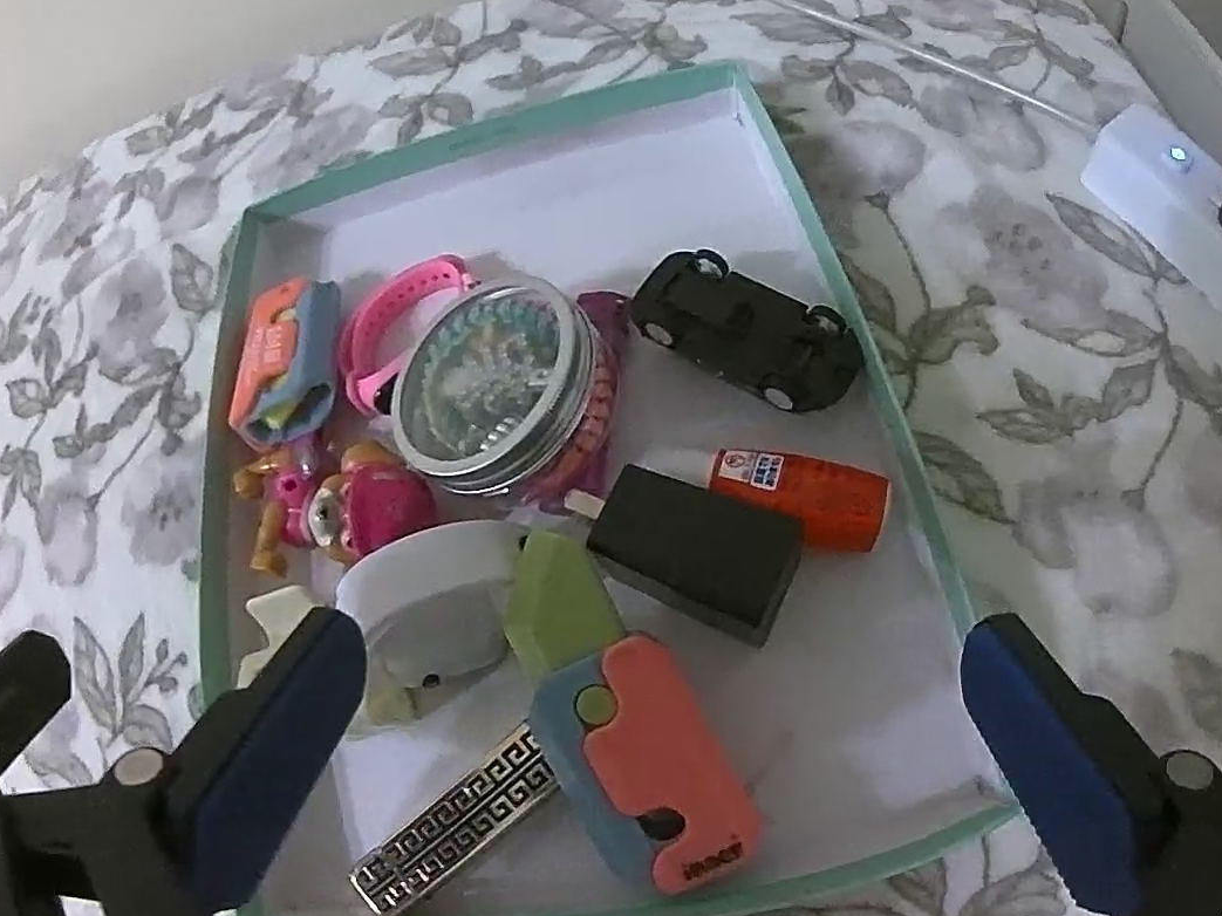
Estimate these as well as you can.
If the robot picked up the teal-rimmed shallow box at (842, 723) and carried it over to the black toy car, would it move up or down in the image?
Up.
Right or left: which way would the teal-rimmed shallow box at (842, 723) need to move to be horizontally centred in the frame?
Left.
